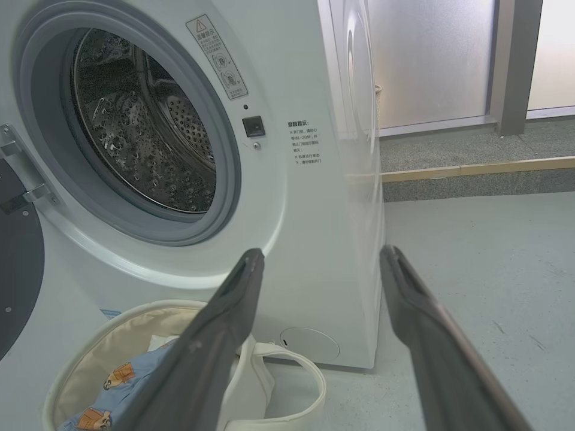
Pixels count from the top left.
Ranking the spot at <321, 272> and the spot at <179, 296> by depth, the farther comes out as the spot at <179, 296>.
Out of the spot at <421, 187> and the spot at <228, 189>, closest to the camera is the spot at <228, 189>.
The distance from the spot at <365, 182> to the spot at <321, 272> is 15.6 cm.
